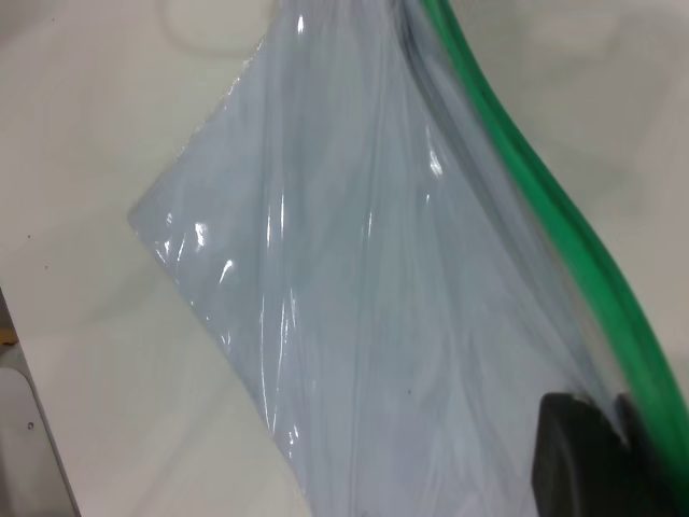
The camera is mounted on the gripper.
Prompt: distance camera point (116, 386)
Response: approx. 15.4 in

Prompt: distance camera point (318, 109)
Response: approx. 14.4 in

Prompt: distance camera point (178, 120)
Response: approx. 15.9 in

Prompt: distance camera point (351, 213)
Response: approx. 13.6 in

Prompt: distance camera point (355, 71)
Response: approx. 14.1 in

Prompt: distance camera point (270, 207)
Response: approx. 14.5 in

